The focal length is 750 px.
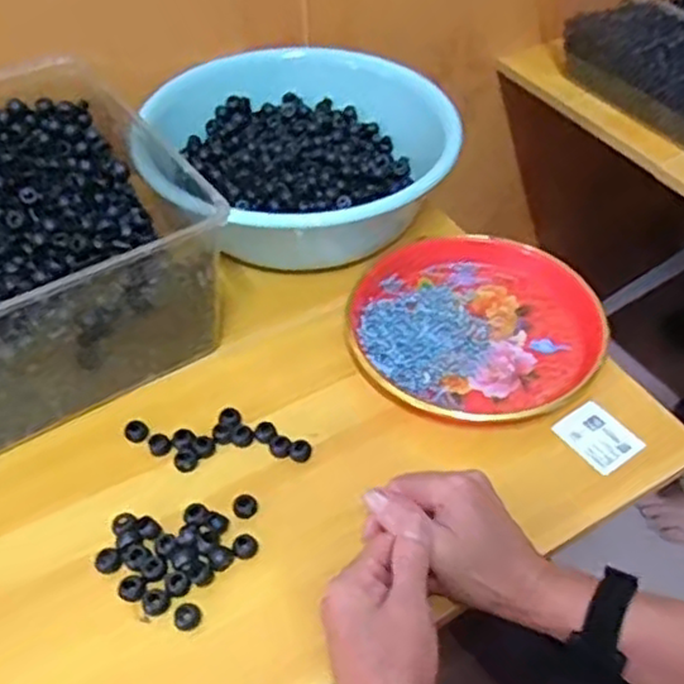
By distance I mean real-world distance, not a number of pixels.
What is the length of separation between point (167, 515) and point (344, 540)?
129 mm

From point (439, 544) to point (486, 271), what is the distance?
1.090ft

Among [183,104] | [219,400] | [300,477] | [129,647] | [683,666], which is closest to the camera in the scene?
[683,666]

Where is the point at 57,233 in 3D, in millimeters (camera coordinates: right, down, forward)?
(-243, -89, 679)

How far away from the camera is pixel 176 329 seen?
2.025ft

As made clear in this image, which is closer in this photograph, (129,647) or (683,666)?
(683,666)

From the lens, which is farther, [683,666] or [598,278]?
[598,278]

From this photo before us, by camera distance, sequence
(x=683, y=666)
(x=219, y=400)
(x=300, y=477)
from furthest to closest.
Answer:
(x=219, y=400) > (x=300, y=477) > (x=683, y=666)

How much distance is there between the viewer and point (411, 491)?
474 mm

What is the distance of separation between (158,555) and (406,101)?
51.3cm

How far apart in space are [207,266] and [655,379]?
92.1 cm

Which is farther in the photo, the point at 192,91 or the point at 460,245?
the point at 192,91

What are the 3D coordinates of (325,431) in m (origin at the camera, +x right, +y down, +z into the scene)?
(-0.011, 0.074, 0.592)

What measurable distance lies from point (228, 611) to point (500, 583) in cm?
18.3

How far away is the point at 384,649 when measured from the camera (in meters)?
0.402

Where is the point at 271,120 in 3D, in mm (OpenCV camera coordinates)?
(-70, -223, 809)

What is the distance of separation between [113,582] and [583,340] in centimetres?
42.4

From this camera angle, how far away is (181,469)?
571 mm

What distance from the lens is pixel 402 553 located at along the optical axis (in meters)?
0.438

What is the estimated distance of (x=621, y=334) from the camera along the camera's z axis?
4.129 ft

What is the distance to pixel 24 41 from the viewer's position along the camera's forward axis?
0.728 m

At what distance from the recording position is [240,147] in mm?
780

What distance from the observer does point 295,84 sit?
0.828m
